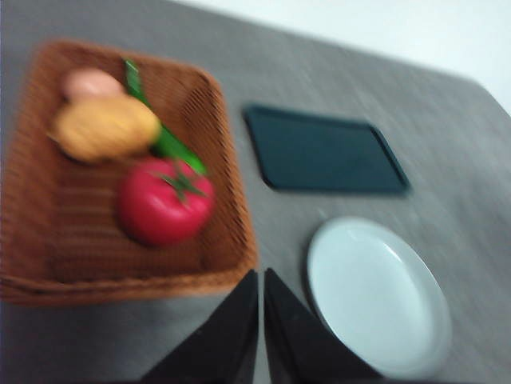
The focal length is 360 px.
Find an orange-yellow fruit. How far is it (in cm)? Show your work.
Location: (108, 128)
Edges: (98, 95), (109, 159)
Apparent span = sqrt((109 - 98)**2 + (159 - 95)**2) = 65 px
Actual span ~ 6.2 cm
Depth = focal length * actual span / apparent span = 360 * 6.2 / 65 = 34.3 cm
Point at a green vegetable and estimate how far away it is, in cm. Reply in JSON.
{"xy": [164, 139], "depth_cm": 39.3}
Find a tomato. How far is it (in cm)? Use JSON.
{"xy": [164, 202], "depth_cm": 29.7}
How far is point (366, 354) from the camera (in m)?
0.374
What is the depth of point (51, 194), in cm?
32.6
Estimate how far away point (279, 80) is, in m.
0.636
